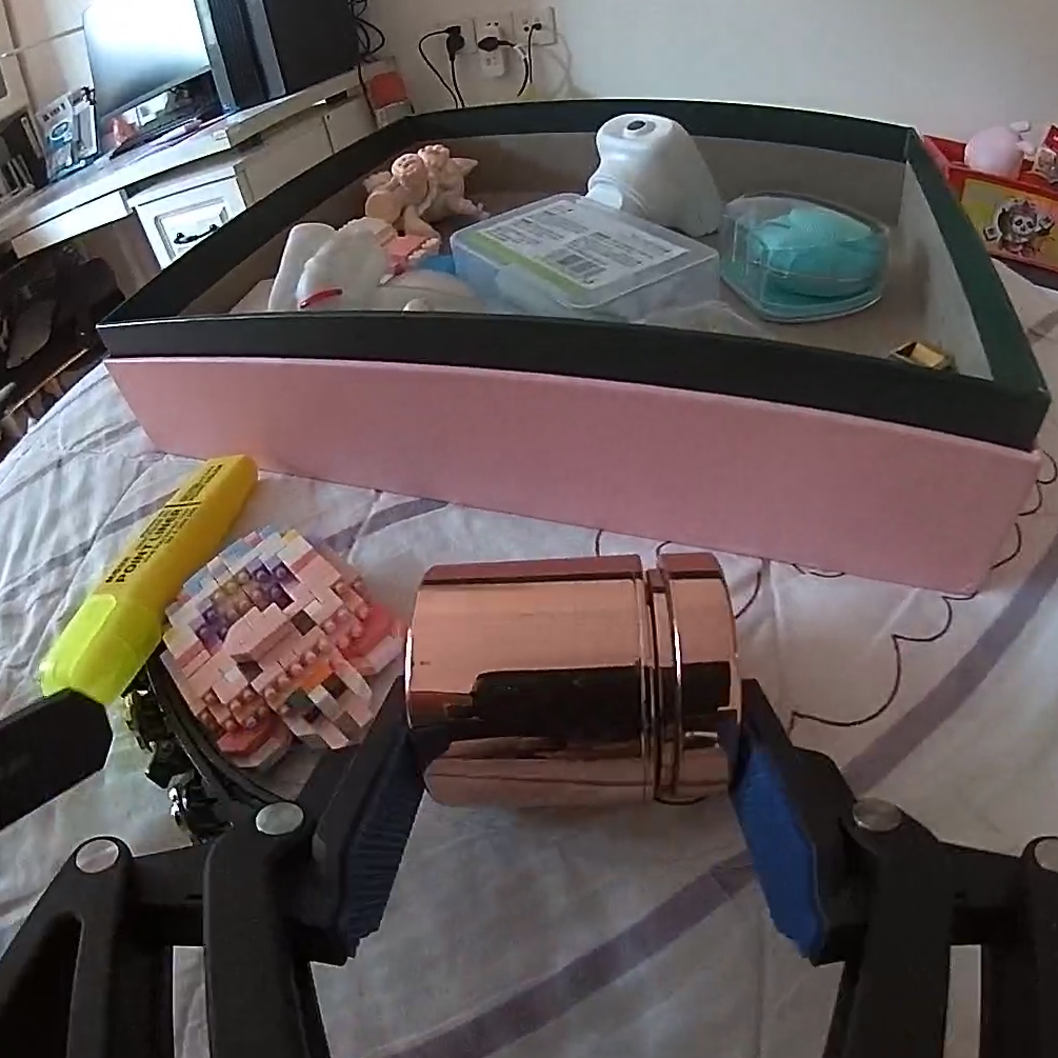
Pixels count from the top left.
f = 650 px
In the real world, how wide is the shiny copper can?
5.2 cm
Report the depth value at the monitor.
98.2 cm
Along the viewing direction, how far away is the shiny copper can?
9.8 cm
